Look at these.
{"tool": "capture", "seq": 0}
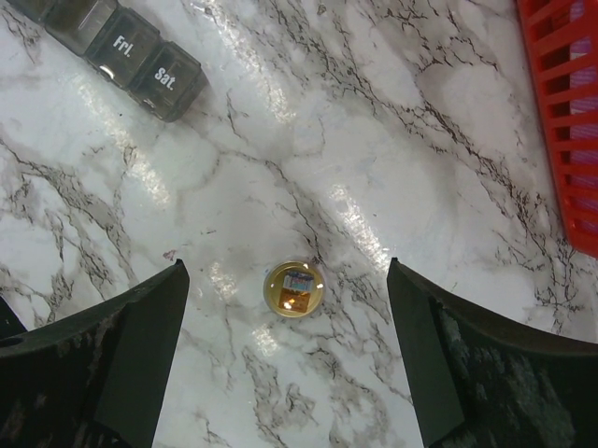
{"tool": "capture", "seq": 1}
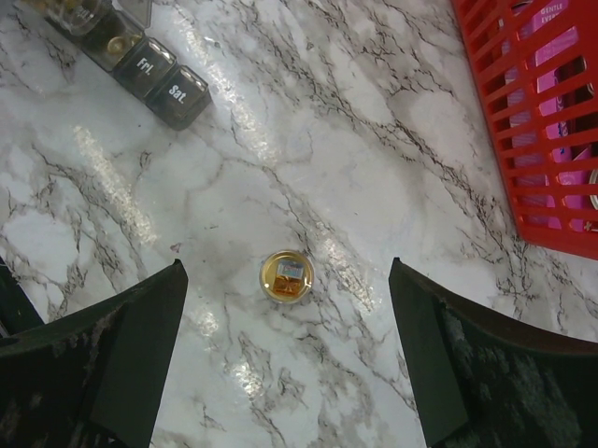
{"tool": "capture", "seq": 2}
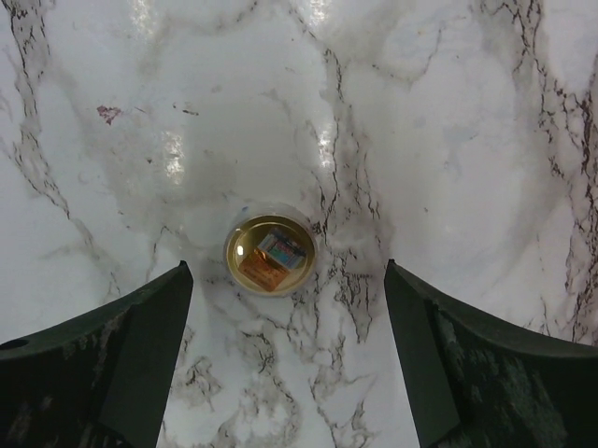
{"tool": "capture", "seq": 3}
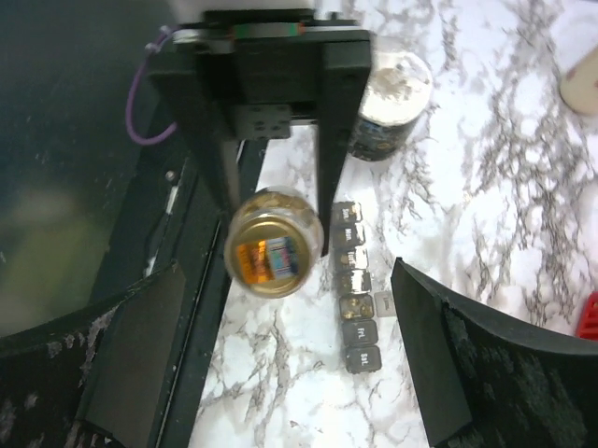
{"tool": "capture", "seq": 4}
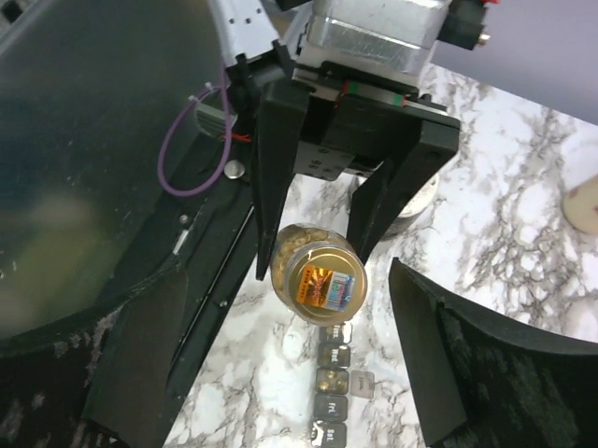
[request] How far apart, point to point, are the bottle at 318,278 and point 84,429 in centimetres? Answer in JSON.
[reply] {"answer_cm": 11.0}
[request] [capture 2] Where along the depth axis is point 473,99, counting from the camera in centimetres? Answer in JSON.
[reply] {"answer_cm": 14.8}
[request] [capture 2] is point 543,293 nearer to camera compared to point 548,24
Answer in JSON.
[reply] {"answer": false}
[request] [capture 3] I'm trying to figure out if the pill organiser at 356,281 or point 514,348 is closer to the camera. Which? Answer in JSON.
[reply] {"answer": "point 514,348"}
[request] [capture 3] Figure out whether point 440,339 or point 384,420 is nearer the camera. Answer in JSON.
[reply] {"answer": "point 440,339"}
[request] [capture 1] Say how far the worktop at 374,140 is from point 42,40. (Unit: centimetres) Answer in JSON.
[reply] {"answer_cm": 25.5}
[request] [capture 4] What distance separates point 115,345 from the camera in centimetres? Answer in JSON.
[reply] {"answer_cm": 9.2}
